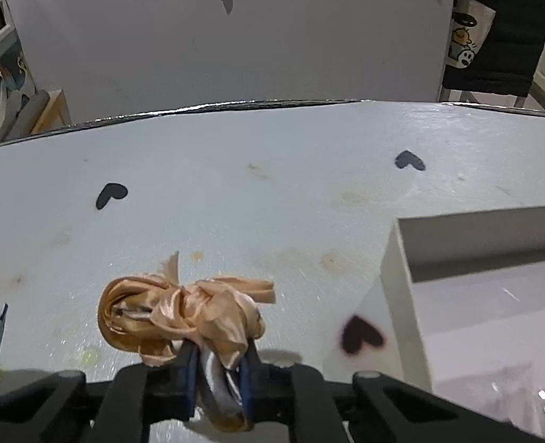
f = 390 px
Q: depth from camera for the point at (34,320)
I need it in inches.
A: 9.2 in.
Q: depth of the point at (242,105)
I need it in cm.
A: 39.1 cm.
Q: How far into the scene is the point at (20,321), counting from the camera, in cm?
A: 23.2 cm.
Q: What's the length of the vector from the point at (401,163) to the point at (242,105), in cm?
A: 17.0 cm.
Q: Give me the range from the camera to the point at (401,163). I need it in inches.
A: 13.0 in.
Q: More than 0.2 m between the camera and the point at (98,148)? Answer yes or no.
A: Yes.
